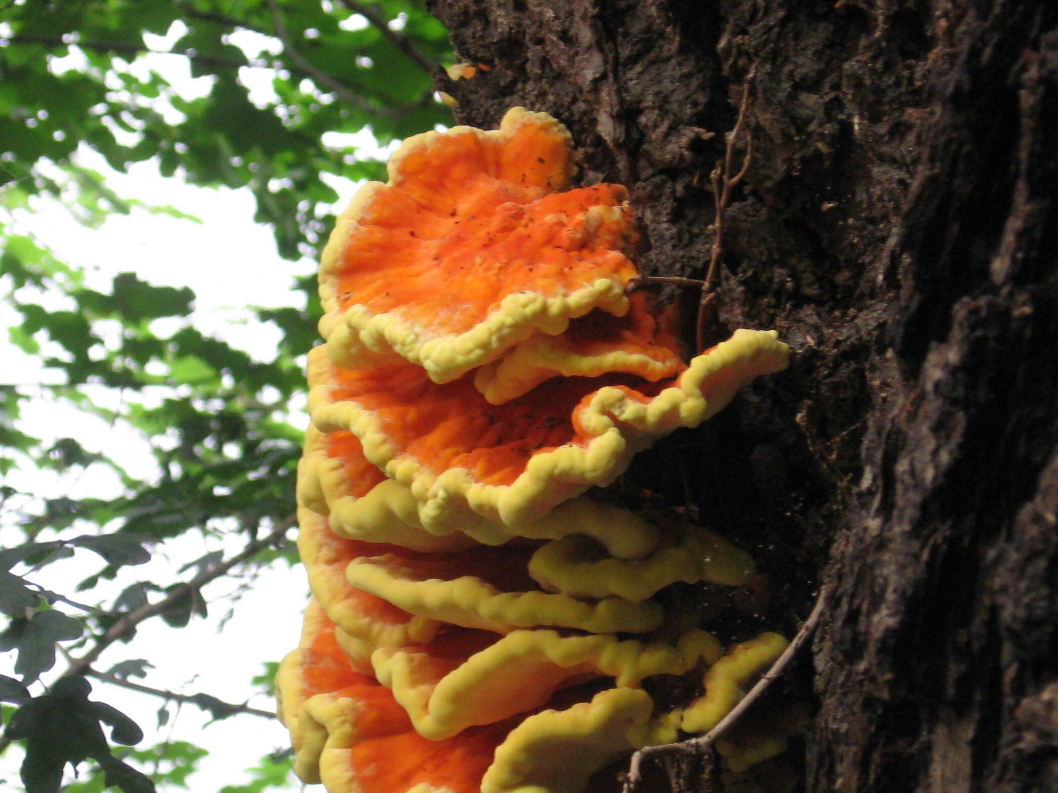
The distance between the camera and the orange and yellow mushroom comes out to 26 in.
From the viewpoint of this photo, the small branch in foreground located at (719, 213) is 24 in away.
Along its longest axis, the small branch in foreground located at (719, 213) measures 5 in.
